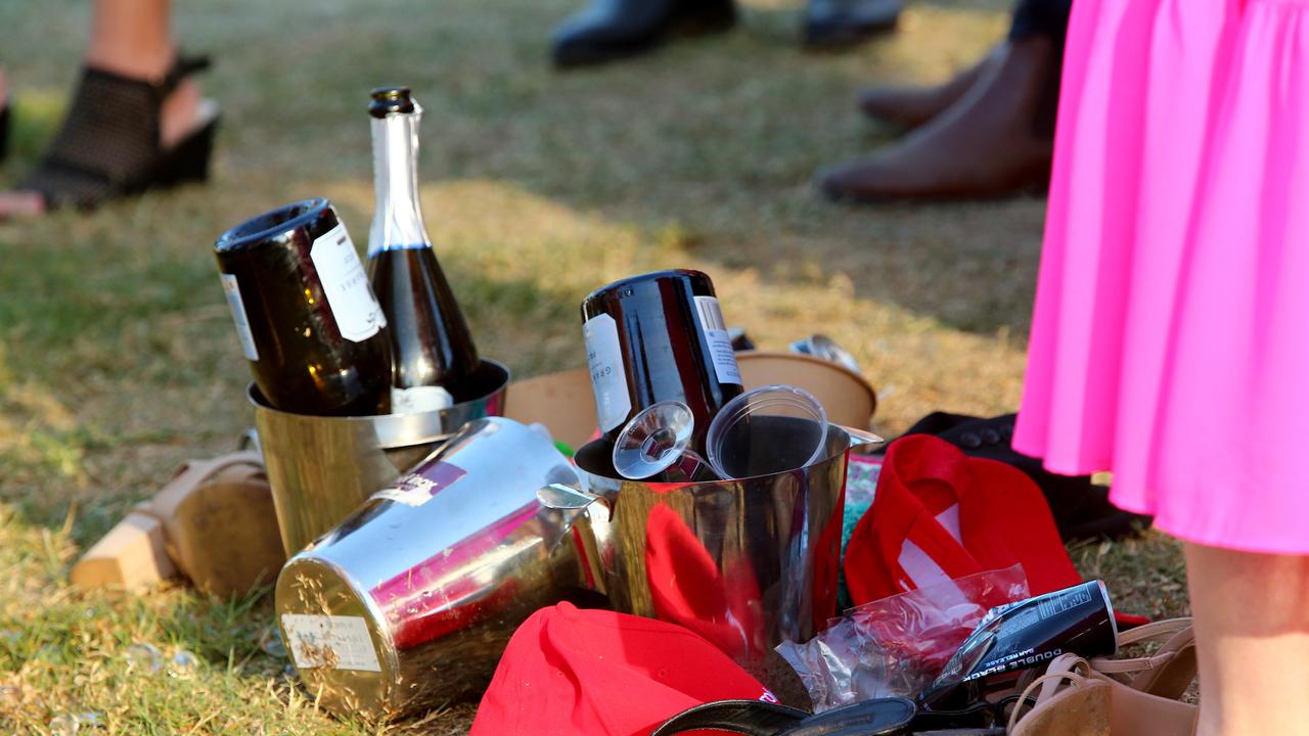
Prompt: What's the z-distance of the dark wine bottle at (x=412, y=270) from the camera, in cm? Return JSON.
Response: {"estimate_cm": 152.7}

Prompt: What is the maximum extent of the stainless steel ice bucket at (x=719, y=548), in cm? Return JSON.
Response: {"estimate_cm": 19.7}

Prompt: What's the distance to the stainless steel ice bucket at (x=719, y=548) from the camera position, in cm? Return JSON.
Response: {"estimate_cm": 125.6}

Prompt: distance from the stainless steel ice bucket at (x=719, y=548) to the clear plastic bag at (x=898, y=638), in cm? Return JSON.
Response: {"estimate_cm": 14.2}

